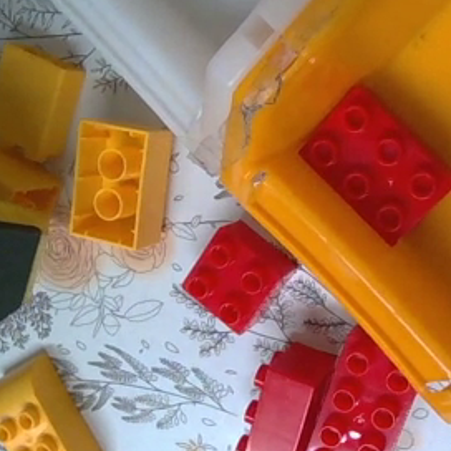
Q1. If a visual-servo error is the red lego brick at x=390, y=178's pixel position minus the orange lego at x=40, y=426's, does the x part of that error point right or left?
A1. right

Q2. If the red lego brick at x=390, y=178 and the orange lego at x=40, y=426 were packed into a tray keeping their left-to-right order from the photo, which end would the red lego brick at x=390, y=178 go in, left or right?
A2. right

